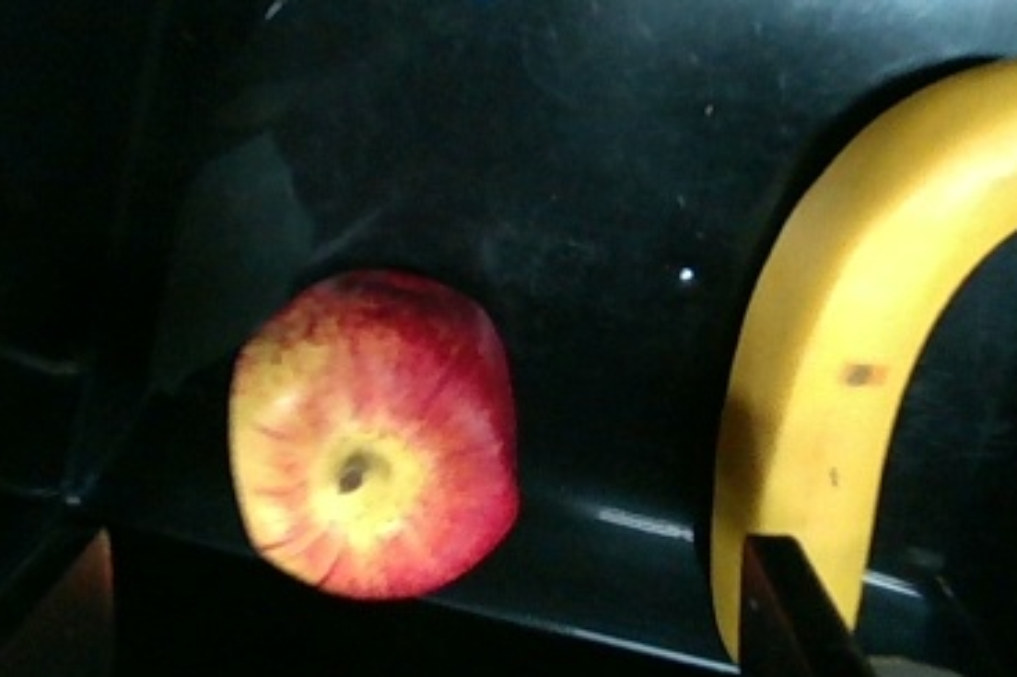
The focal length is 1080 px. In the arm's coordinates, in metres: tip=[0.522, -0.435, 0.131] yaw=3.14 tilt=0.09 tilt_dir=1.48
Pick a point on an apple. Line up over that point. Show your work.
Apple: at (371, 437)
Going straight down, the gripper lands at: (446, 427)
Error right in the picture ≈ -0.016 m
Error up in the picture ≈ -0.002 m
Picture right, in the arm's axes = (cos(yaw), sin(yaw)) = (cos(3.14), sin(3.14)) = (-1.000, 0.002)
Picture up, in the arm's axes = (-sin(yaw), cos(yaw)) = (-0.002, -1.000)
Move = error right × picture right + error up × picture up = -0.016 × (-1.000, 0.002) + (-0.002) × (-0.002, -1.000) = (0.016, 0.002) m
Target = tip + move = (0.522, -0.435) + (0.016, 0.002) = (0.538, -0.433) m
Distance to move = √(0.016² + 0.002²) = 0.016 m
Already lined up (within 0.02 m)? 0.016 < 0.02, so yes
